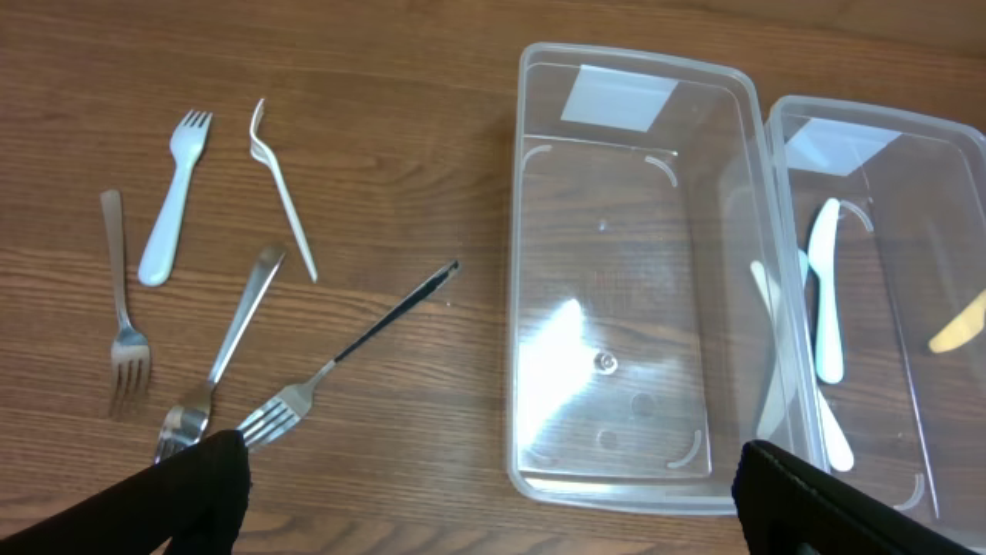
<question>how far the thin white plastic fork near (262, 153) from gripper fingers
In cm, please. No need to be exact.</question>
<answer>40 cm</answer>
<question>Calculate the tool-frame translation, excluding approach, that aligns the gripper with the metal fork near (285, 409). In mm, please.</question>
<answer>147 mm to the left / 164 mm down</answer>
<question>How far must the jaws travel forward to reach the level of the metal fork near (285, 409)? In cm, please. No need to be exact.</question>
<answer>20 cm</answer>
